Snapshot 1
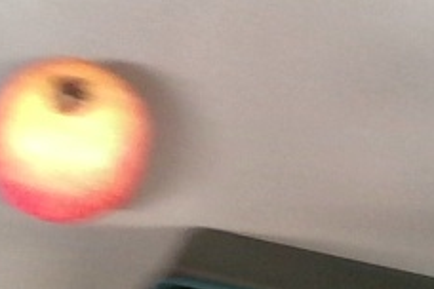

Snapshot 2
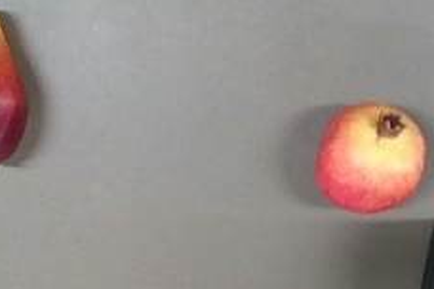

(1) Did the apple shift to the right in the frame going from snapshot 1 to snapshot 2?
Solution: yes
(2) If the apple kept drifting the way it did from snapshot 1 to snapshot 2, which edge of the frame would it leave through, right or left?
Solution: right
